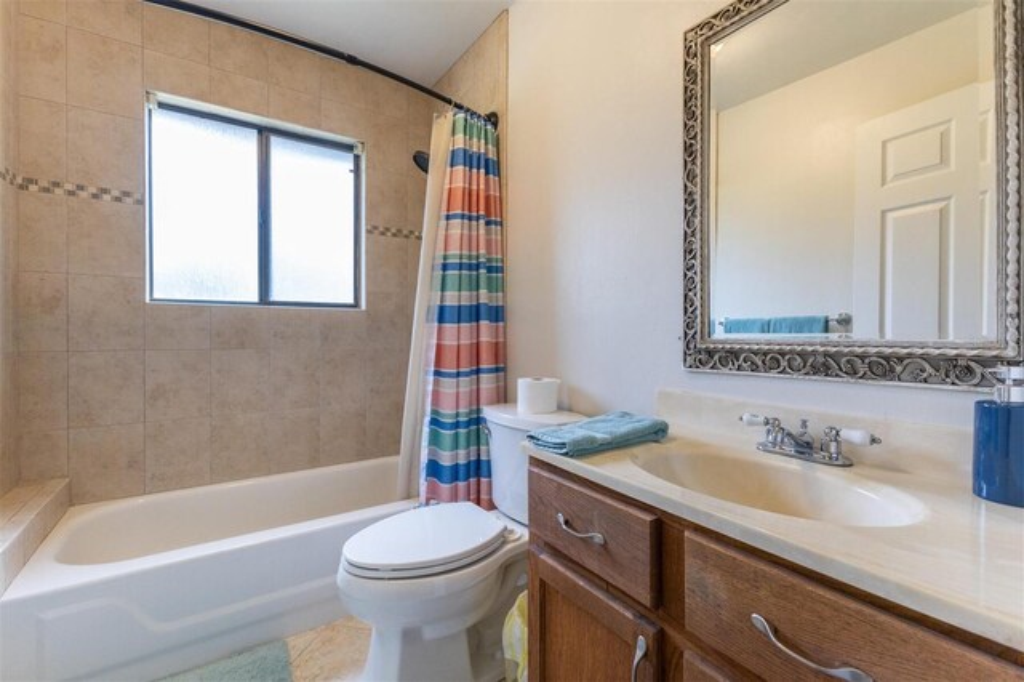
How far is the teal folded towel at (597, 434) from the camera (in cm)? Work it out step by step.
Endpoints: (536, 447), (665, 421)
Real size ≈ 29.9 cm
Size in the image = √((665 − 536)² + (447 − 421)²) = 132 px
Focal length ≈ 430 px
Distance = focal length × real size ÷ size in the image = 430 × 29.9 ÷ 132 = 97.4 cm
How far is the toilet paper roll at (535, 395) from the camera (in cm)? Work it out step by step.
Endpoints: (516, 395), (559, 395)
Real size ≈ 14.7 cm
Size in the image = 559 − 516 = 43 px
Distance = focal length × real size ÷ size in the image = 430 × 14.7 ÷ 43 = 147.0 cm
